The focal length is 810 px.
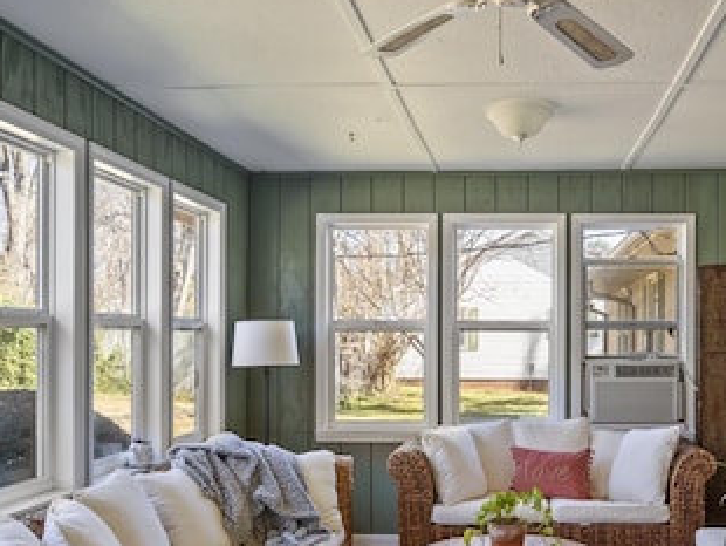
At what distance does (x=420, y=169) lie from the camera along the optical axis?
5410mm

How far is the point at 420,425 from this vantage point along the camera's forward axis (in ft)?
17.7

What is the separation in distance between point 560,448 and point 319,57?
2674mm

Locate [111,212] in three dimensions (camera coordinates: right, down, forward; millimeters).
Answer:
(-1180, -271, 4231)

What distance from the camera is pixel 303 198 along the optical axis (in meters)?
5.65

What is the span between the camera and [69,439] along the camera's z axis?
356 centimetres

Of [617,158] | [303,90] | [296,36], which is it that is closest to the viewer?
[296,36]

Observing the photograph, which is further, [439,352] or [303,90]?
[439,352]

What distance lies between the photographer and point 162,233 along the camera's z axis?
4453 mm

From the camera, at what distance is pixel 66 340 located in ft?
11.8

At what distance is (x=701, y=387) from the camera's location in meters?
4.47

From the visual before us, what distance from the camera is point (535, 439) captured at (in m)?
4.81

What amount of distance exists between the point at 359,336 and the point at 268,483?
6.34ft

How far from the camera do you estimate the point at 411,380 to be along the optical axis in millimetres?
5468

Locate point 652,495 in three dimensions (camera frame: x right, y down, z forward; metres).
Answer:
(1.60, 1.23, 4.23)

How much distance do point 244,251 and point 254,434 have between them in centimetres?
122

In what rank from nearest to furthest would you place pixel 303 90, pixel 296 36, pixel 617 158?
1. pixel 296 36
2. pixel 303 90
3. pixel 617 158

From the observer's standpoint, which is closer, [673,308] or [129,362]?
[129,362]

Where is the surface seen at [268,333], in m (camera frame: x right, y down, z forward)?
(-0.53, 0.37, 4.90)

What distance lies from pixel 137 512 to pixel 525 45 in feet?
7.34

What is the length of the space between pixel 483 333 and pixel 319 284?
3.75 feet

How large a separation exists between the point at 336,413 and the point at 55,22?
10.1 ft

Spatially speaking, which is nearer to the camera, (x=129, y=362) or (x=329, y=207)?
(x=129, y=362)
